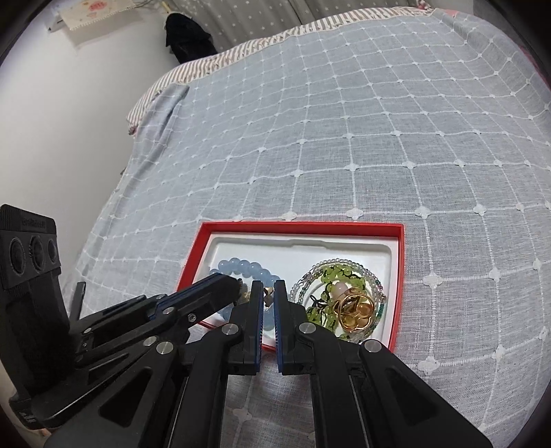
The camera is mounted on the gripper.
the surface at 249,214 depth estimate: 0.268 m
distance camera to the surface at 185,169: 0.455 m
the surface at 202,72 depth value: 0.678 m
